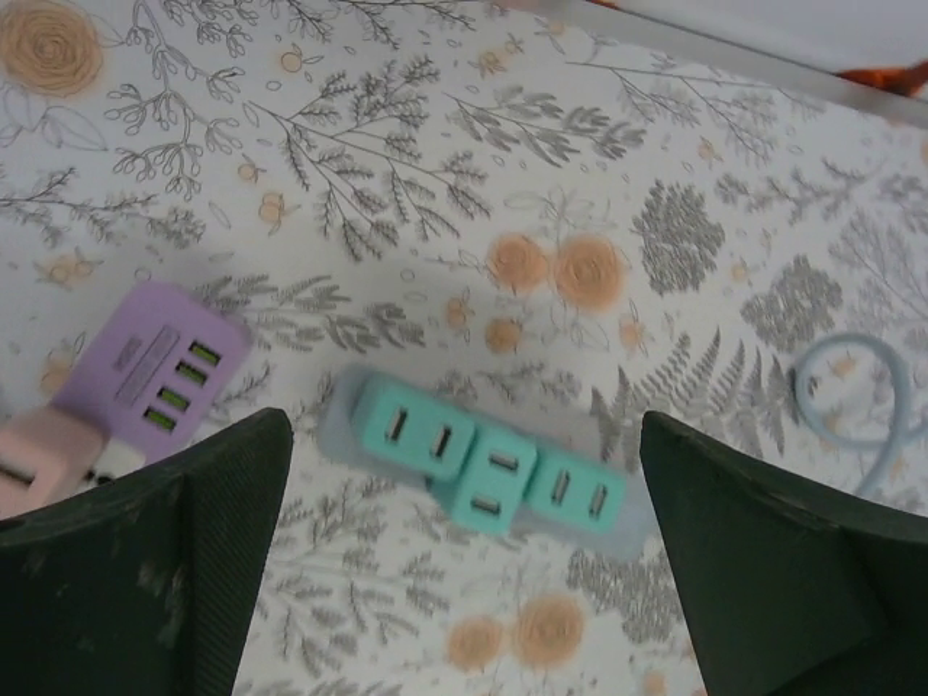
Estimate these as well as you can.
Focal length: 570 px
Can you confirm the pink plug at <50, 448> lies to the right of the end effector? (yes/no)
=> no
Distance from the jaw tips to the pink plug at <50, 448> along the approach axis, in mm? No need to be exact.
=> 7
